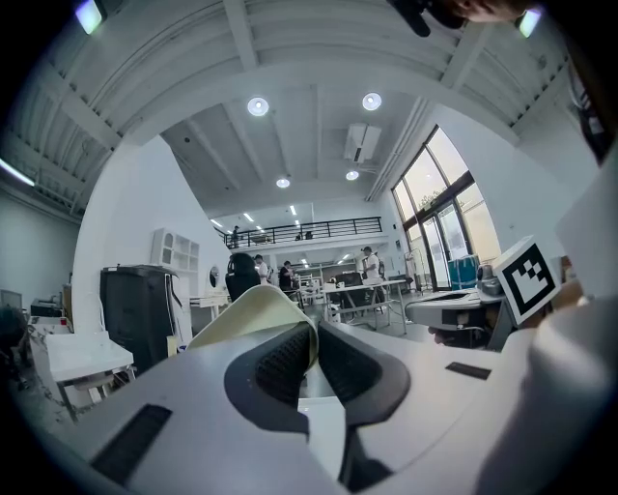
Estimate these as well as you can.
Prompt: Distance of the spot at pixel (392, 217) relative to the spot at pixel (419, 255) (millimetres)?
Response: The distance is about 2063 millimetres.

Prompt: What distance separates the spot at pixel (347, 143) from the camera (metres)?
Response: Roughly 4.35 metres from the viewpoint.

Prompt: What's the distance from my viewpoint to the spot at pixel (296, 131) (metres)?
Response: Its depth is about 4.47 metres.

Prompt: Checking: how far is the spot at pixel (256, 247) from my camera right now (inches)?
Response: It's 252 inches away.

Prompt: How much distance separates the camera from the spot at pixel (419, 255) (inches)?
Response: It's about 177 inches away.

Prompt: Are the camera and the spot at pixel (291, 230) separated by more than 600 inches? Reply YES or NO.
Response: NO

